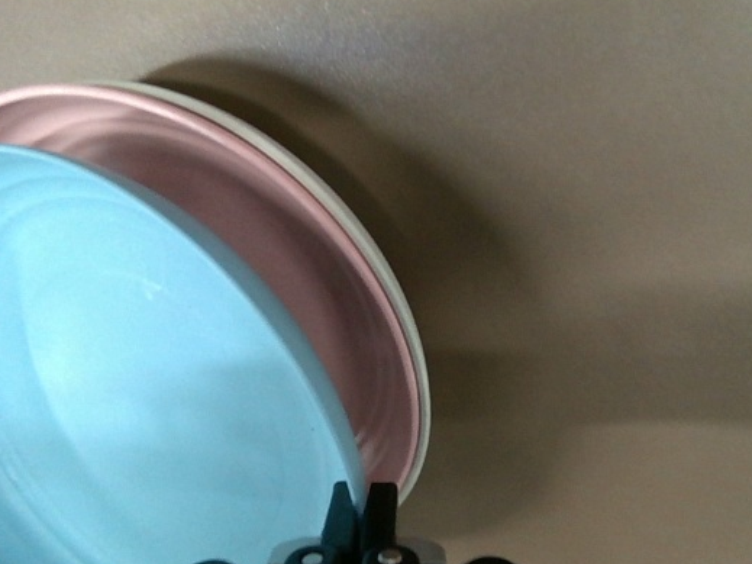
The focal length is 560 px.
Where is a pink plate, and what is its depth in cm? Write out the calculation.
Position in the image: (186, 150)
Edge pixels: (30, 87), (427, 391)
Apparent size = sqrt((427 - 30)**2 + (391 - 87)**2) = 500 px
Actual size ~ 14.8 cm
Distance = focal length * actual size / apparent size = 560 * 14.8 / 500 = 16.6 cm
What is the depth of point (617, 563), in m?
0.22
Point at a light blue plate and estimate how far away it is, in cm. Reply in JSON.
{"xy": [141, 418], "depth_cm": 19.9}
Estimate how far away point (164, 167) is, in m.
0.18
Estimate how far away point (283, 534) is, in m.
0.19
